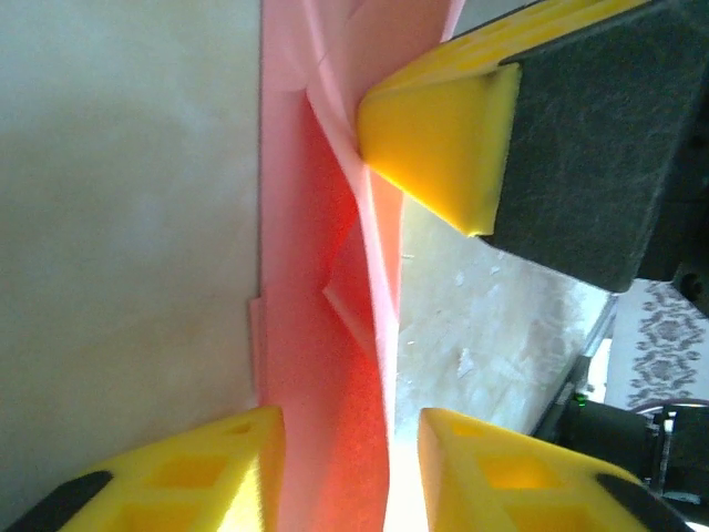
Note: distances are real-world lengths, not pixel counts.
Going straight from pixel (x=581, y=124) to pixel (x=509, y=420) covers 23.0 centimetres.
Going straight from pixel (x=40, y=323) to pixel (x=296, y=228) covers 5.2 centimetres.
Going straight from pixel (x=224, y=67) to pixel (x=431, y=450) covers 8.1 centimetres.
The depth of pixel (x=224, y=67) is 7.9 centimetres.
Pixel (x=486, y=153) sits 8.3 centimetres from the camera.
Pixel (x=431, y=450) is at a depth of 8.3 centimetres.
